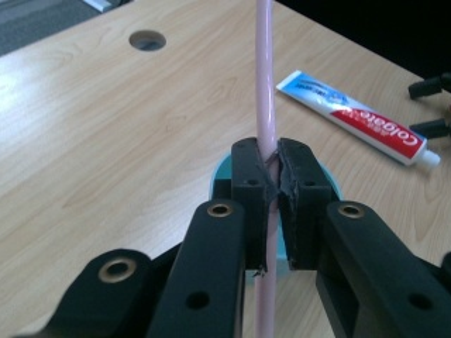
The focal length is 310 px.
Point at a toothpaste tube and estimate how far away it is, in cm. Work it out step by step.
Pixel: (389, 137)
Edges: (288, 77), (437, 164)
Span in pixels = √((437 - 288)² + (164 - 77)²) = 173 px
Physical span ≈ 20.9 cm
Distance = focal length · physical span / span in pixels = 310 · 20.9 / 173 = 37.5 cm
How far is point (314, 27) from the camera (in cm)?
51.7
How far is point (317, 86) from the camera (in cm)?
39.7
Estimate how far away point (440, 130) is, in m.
0.370
